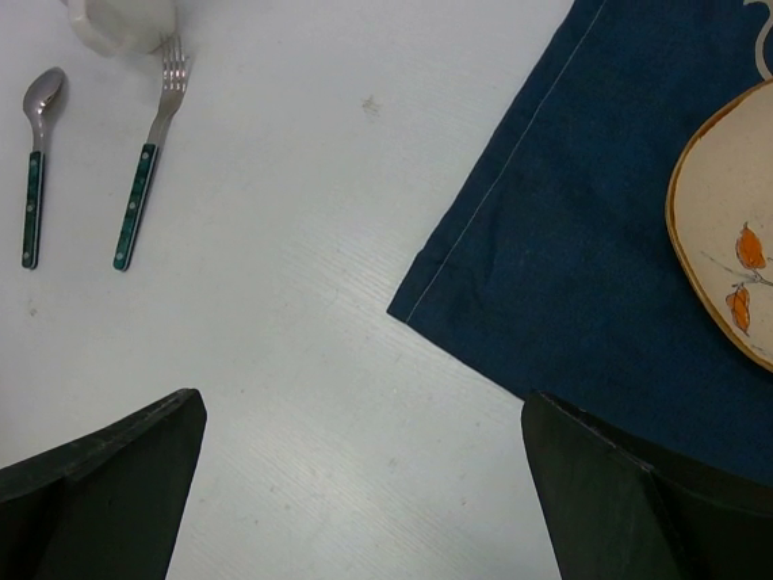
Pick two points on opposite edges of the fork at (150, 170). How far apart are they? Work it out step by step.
Physical size ~ 21.5 cm
Opposite edges: (129, 265), (180, 40)
Apparent size = sqrt((180 - 129)**2 + (265 - 40)**2) = 231 px
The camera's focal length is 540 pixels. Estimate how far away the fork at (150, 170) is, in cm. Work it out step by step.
Depth = focal length * physical size / apparent size = 540 * 21.5 / 231 = 50.3 cm
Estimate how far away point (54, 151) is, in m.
0.51
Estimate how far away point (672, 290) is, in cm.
33.3
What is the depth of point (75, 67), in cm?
52.5
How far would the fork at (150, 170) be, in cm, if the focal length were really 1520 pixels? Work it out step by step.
Depth = focal length * physical size / apparent size = 1520 * 21.5 / 231 = 141.5 cm
